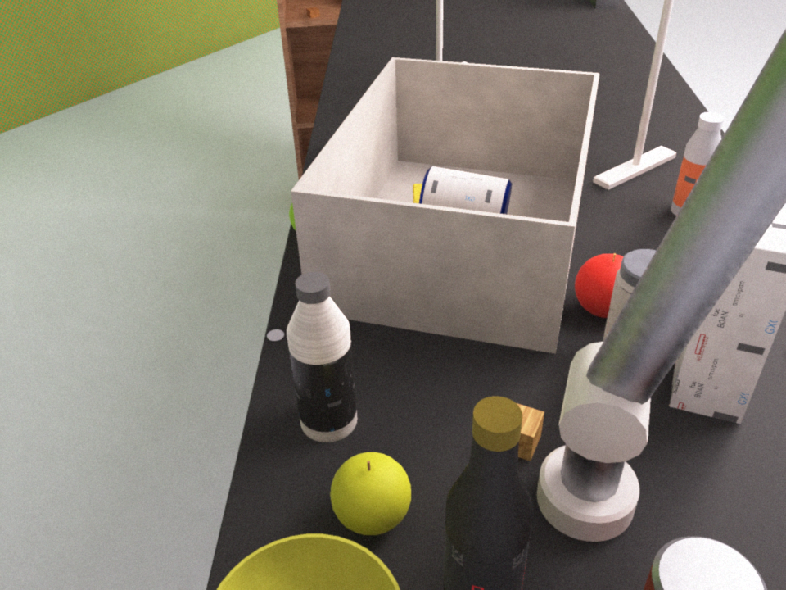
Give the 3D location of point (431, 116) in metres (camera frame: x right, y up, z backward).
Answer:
(0.060, 0.273, -1.120)

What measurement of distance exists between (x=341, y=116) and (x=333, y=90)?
0.401 feet

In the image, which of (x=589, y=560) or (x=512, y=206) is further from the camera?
(x=512, y=206)

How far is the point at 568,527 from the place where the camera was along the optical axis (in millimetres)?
630

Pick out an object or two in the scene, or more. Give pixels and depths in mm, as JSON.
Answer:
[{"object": "bottle", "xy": [489, 506], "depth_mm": 472}]

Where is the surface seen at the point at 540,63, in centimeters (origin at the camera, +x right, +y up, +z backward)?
(30.4, 47.5, -150.1)

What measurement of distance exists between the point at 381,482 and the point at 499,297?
0.270 m

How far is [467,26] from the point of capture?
169.1 centimetres

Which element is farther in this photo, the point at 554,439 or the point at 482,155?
the point at 482,155

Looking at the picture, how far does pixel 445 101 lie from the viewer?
1.098m

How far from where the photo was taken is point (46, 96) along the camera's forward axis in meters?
3.197

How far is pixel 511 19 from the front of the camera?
5.652 ft

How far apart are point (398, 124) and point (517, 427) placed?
0.789 m

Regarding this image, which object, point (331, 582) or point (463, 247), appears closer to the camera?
point (331, 582)

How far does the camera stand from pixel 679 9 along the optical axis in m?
4.136

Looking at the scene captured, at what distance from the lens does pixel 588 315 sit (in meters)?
0.872

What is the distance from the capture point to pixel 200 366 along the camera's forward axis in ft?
6.391

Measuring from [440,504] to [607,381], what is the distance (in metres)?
0.213
